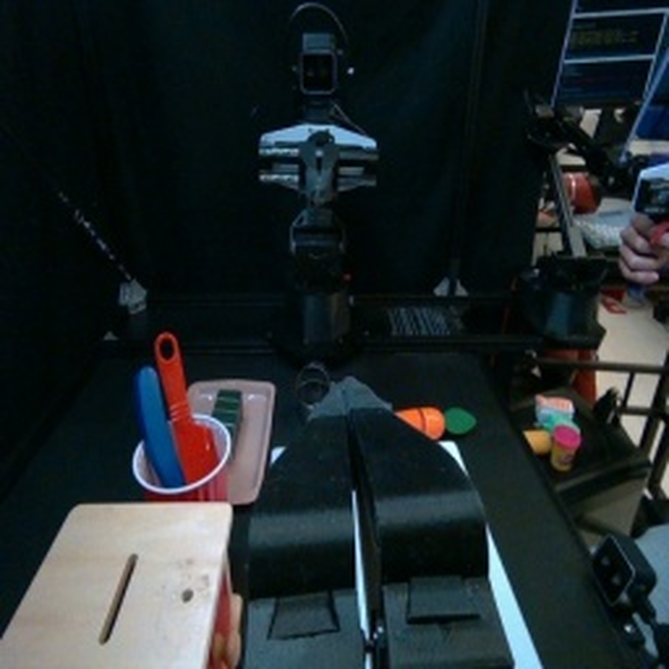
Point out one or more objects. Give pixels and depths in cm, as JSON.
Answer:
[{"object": "cup", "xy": [179, 474], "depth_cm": 43.3}, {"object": "tray", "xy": [252, 456], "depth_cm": 56.6}, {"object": "sushi", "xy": [226, 408], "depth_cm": 60.5}]

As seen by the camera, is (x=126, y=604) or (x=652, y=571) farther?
(x=652, y=571)

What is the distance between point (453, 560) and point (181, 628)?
0.931ft

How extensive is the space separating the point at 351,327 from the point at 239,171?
0.34m

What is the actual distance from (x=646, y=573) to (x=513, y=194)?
0.60 m

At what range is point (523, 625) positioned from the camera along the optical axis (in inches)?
15.72

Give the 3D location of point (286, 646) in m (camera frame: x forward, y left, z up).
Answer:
(0.071, 0.009, -0.041)

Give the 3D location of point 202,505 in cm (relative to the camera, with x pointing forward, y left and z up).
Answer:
(36.6, 12.1, -11.2)

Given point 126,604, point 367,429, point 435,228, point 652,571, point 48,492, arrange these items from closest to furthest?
point 367,429 → point 126,604 → point 652,571 → point 48,492 → point 435,228

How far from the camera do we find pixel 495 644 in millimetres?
66

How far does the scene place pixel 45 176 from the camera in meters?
0.65

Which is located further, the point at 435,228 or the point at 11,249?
the point at 435,228

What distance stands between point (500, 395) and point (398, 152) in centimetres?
40.9

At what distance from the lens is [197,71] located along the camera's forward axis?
77.1 centimetres

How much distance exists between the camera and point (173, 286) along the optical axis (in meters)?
0.92

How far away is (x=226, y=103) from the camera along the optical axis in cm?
78.8

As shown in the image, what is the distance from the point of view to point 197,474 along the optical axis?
1.526 feet

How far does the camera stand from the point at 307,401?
623 mm
